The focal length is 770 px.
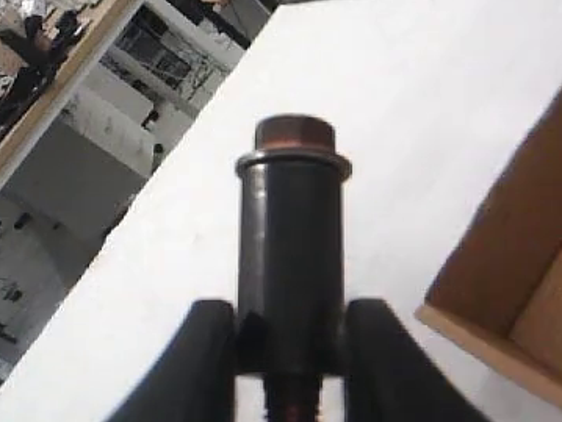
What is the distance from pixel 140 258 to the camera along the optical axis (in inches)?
25.51

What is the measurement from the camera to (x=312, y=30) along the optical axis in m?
0.649

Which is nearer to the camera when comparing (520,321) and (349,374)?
(349,374)

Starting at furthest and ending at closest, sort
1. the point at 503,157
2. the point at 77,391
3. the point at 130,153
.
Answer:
the point at 130,153
the point at 77,391
the point at 503,157

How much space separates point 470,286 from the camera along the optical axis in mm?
286

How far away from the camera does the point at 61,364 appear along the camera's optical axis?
0.647 metres

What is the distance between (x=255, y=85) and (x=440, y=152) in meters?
0.315

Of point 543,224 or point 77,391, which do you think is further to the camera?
point 77,391

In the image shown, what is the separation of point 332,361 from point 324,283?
0.038 ft

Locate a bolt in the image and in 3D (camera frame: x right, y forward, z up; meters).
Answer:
(293, 133), at (0.002, 0.125, 0.013)

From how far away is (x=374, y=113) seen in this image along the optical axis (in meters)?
0.477

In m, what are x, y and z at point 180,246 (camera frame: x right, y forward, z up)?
(-0.077, 0.594, -0.027)

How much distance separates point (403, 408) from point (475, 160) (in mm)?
297

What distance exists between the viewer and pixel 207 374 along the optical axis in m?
0.094

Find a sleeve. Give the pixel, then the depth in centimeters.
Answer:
(290, 246), 11.9 centimeters

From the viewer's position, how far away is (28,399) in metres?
0.657

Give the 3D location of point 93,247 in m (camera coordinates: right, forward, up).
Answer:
(-0.828, 3.429, -0.159)

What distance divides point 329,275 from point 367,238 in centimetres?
28.5

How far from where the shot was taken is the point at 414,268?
0.358 metres
